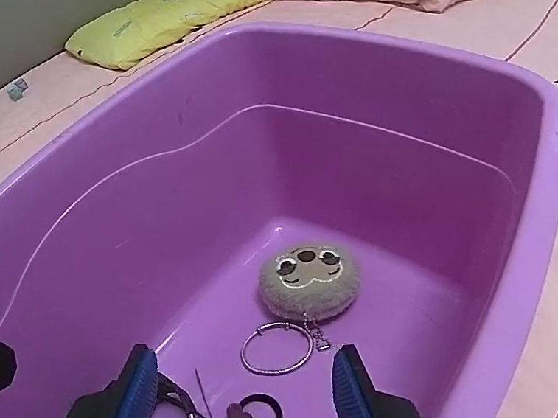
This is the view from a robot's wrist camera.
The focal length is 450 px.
What width must the gripper clear to close on the small plush bear charm at pixel (313, 281) in inches? Leave out the unit. -> 3.0
what depth is the small plush bear charm at pixel (313, 281) at
(Unit: inches) Leave out the unit. -> 12.9
